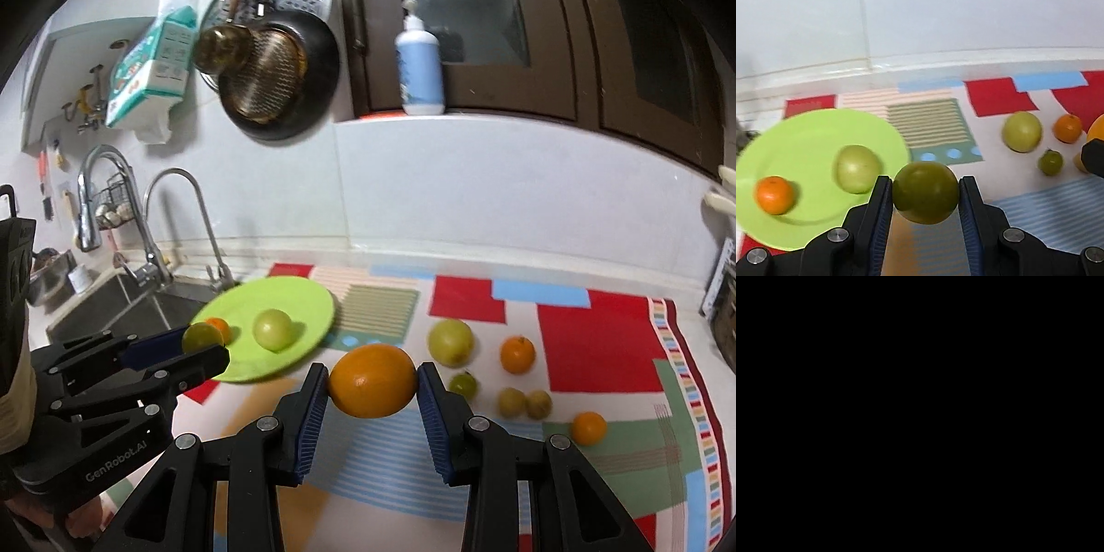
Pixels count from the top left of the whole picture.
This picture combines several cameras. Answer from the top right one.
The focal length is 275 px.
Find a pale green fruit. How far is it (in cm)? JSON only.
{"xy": [857, 169], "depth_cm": 25.7}
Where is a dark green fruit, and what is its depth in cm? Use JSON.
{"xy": [925, 192], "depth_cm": 11.1}
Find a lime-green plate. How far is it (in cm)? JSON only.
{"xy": [793, 141], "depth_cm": 33.9}
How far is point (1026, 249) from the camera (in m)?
0.068
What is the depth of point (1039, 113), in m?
0.400
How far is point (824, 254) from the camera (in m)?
0.065
